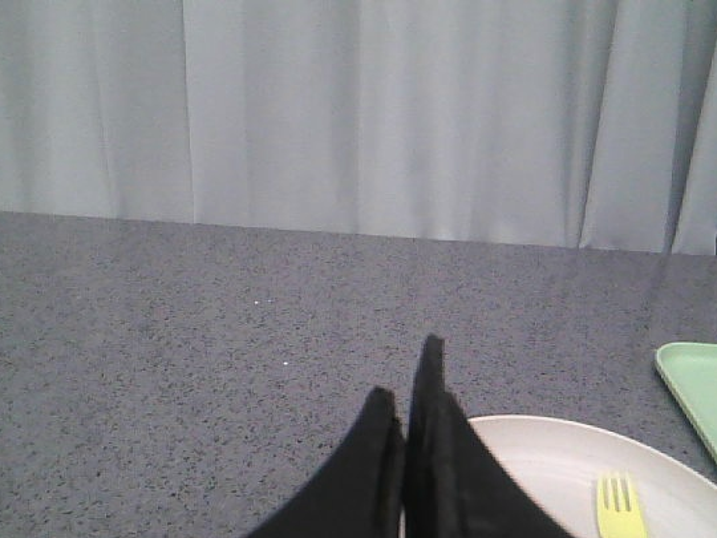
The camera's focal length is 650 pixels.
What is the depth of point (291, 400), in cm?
45.6
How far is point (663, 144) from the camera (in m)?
0.712
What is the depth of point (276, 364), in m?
0.496
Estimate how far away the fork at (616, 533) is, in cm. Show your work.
Physical size ≈ 2.5 cm
Edge pixels: (601, 537), (644, 526)
Size in the image = √((644 − 601)² + (537 − 526)²) = 44 px
Depth = focal length × physical size ÷ size in the image = 650 × 2.5 ÷ 44 = 36.9 cm
